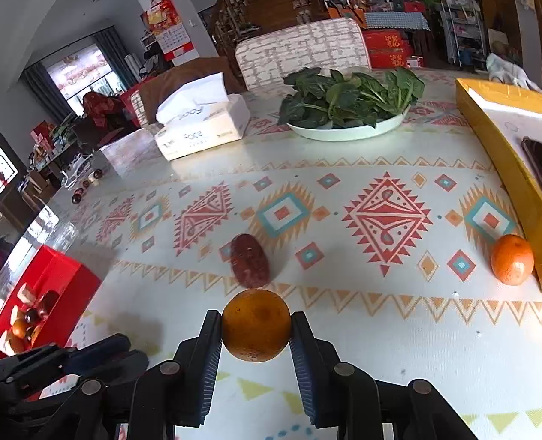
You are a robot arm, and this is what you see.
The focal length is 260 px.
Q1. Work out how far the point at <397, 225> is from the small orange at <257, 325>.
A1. ~5.5in.

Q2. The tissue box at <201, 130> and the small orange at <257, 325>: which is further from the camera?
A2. The tissue box.

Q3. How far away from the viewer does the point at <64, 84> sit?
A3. ~155.4in.

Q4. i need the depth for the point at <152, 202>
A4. ~13.5in.

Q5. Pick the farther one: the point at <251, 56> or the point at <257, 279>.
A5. The point at <251, 56>.

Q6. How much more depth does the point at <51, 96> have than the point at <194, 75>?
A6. ~112.0in.

